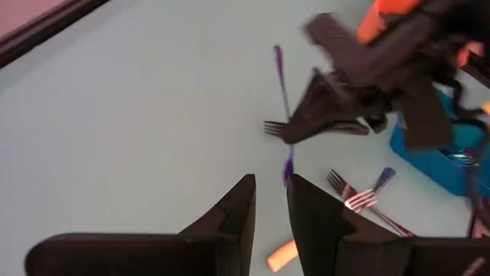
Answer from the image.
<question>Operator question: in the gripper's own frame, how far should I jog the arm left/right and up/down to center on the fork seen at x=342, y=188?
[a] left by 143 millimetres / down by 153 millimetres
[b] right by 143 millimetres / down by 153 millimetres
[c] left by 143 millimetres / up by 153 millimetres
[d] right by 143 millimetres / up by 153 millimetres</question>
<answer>b</answer>
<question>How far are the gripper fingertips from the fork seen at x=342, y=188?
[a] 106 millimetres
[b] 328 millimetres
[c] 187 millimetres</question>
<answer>b</answer>
